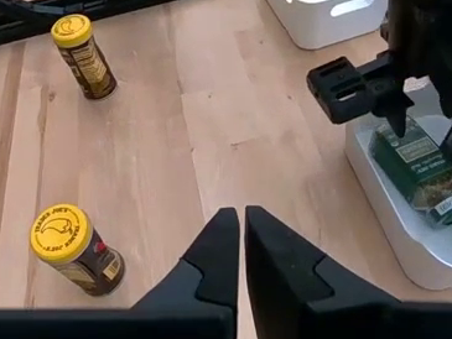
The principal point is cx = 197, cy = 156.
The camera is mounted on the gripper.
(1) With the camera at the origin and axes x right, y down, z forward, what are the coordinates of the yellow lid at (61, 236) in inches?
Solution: (-4.3, 2.5, 12.6)
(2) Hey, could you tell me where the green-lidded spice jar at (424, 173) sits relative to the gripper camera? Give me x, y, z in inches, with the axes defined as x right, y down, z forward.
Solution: (8.1, 0.6, 14.2)
